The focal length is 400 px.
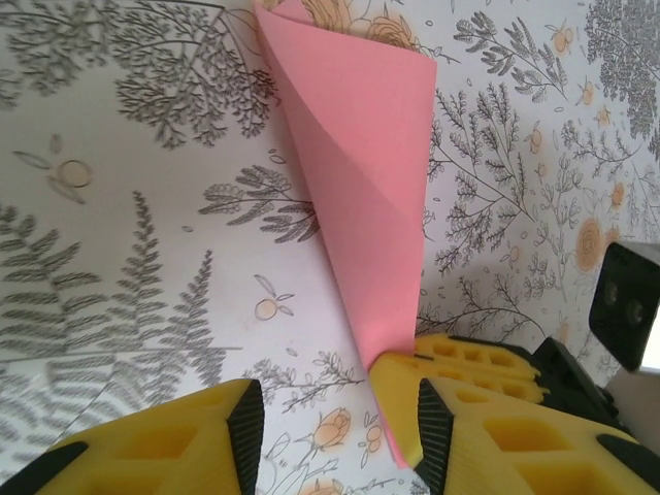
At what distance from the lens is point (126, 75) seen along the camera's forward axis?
0.113 metres

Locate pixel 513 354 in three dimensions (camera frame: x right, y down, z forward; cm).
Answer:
(7.9, 4.7, 17.7)

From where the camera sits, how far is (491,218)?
21.9cm

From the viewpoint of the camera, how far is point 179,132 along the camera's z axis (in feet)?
0.403

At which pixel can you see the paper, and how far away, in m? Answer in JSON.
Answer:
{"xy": [355, 155], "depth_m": 0.148}

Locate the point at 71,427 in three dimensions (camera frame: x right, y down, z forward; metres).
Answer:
(-0.076, 0.052, 0.115)

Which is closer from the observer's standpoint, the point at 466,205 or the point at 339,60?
the point at 339,60

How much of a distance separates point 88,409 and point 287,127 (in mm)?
110

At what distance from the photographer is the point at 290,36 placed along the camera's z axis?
0.441 ft

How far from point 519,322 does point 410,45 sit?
0.175m

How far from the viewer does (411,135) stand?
0.162 metres

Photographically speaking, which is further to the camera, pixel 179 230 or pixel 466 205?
pixel 466 205

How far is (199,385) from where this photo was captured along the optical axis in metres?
0.136

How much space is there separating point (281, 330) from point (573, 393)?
0.117 meters

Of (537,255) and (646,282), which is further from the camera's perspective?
(537,255)

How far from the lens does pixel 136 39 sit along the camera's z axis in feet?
0.371

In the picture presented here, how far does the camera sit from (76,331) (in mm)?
113

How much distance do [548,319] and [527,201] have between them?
0.287ft
